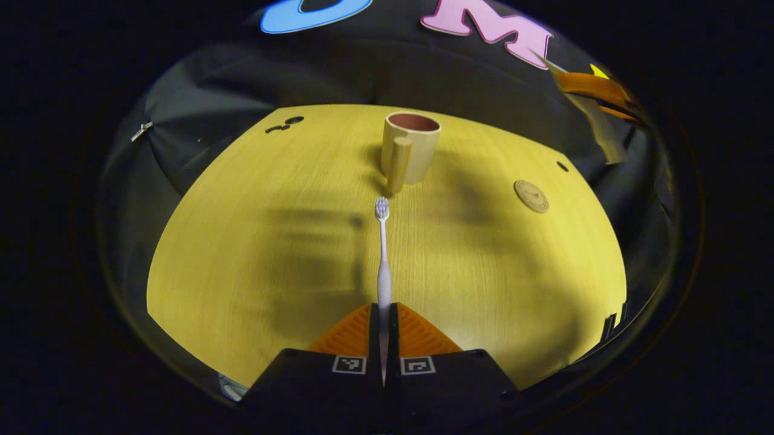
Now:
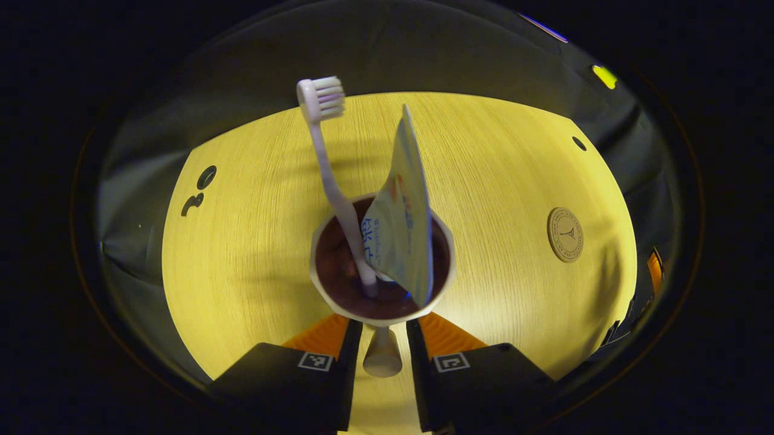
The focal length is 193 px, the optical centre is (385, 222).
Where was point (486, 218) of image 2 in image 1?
[468, 170]
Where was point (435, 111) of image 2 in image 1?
[451, 126]
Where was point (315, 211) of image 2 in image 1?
[369, 145]
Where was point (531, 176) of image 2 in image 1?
[507, 166]
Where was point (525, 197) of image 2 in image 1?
[499, 172]
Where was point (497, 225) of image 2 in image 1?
[476, 175]
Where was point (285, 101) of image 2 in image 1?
[364, 99]
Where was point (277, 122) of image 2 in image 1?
[354, 110]
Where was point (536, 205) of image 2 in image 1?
[508, 178]
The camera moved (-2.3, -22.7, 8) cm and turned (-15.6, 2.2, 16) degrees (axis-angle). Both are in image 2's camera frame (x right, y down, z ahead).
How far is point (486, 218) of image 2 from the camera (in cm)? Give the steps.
Match in image 1: (468, 170)
Lens distortion: too large to triangulate
Estimated depth ≈ 20.8 cm
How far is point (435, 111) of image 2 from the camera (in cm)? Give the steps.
Match in image 1: (451, 126)
Lens distortion: too large to triangulate
Estimated depth ≈ 26.9 cm
